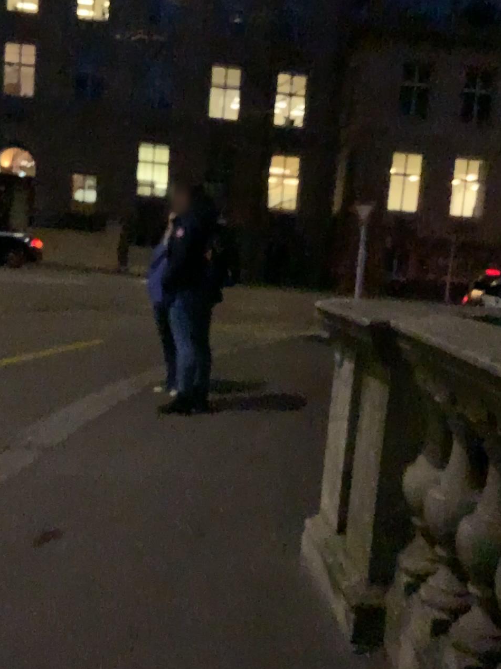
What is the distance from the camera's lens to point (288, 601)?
3030 mm

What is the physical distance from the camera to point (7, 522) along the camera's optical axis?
3678 millimetres

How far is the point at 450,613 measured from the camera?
2293 millimetres

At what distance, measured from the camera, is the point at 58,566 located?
10.6 ft

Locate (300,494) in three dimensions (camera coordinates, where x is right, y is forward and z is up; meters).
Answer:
(0.26, 4.37, -0.83)

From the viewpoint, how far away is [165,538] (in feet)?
11.8

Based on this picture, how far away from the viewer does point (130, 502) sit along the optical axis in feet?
13.4

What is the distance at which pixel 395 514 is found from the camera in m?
2.64

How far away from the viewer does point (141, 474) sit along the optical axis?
4.60 meters

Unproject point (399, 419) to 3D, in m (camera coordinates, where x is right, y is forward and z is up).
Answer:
(0.46, 2.60, -0.26)

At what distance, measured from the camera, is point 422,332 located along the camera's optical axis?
2274 millimetres
